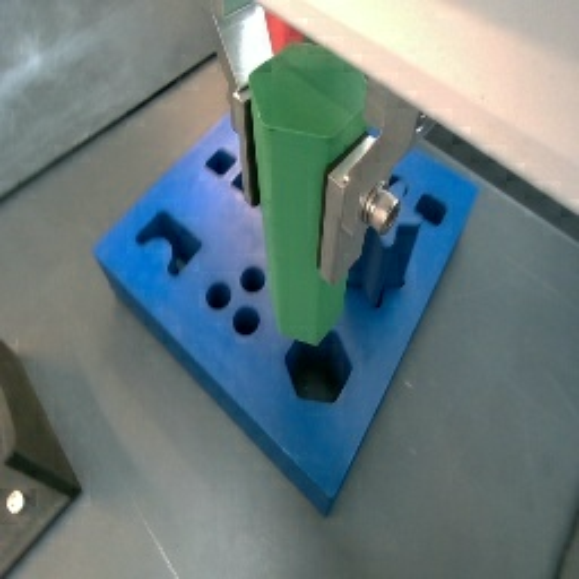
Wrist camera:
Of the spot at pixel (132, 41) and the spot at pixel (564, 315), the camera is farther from the spot at pixel (132, 41).
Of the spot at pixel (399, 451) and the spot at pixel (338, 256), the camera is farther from the spot at pixel (399, 451).
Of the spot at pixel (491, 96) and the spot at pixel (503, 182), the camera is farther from the spot at pixel (503, 182).
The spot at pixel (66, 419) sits 27.2 cm from the camera.
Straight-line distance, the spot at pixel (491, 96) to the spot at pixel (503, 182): 35.3 cm.
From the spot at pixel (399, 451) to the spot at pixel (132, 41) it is 45.6 cm.
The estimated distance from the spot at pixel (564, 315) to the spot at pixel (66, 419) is 41.1 cm.
